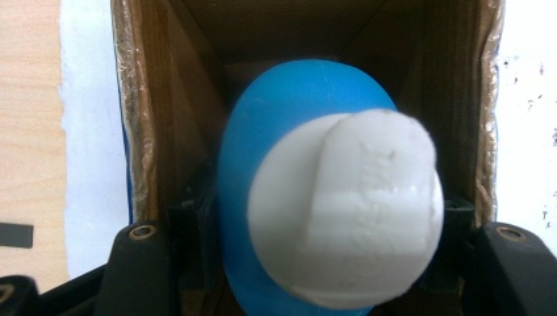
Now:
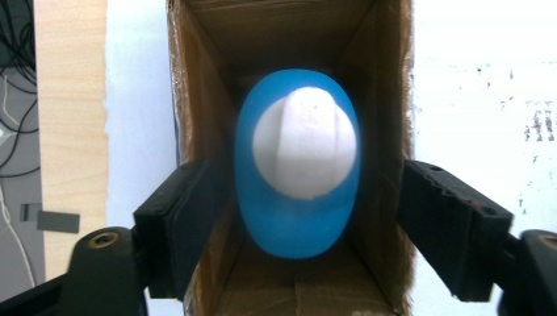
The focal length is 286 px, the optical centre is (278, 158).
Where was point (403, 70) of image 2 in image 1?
[484, 58]
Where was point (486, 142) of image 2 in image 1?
[510, 147]
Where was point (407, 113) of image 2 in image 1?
[489, 126]
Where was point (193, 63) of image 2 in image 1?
[158, 40]
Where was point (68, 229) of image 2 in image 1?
[20, 243]
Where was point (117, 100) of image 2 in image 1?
[77, 89]
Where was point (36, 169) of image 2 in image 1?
hidden
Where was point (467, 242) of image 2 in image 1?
on the gripper
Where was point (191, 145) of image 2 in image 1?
[151, 166]
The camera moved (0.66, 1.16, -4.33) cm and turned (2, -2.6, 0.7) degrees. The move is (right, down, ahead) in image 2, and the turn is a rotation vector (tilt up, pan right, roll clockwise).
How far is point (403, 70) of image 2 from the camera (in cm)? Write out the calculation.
In image 1: (484, 58)
Lens distortion: small
Without the rotation = (484, 58) rotated by (-2, 2.6, -0.7) degrees = (501, 63)
Disparity in x = 501 − 403 = 98 px
Pixels from centre = 501 − 278 = 223 px
Depth = (focal length × move right − pixels from centre × move ahead) / disparity = (286 × 0.66 − 223 × (-4.33)) / 98 = (188.76 − (-965.59)) / 98 = 1154.35 / 98 = 11.8 cm
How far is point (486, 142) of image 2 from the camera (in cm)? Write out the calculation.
In image 1: (510, 147)
Lens distortion: small
Without the rotation = (510, 147) rotated by (-2, 2.6, -0.7) degrees = (532, 154)
Disparity in x = 532 − 486 = 46 px
Pixels from centre = 532 − 278 = 254 px
Depth = (focal length × move right − pixels from centre × move ahead) / disparity = (286 × 0.66 − 254 × (-4.33)) / 46 = (188.76 − (-1099.82)) / 46 = 1288.58 / 46 = 28.0 cm
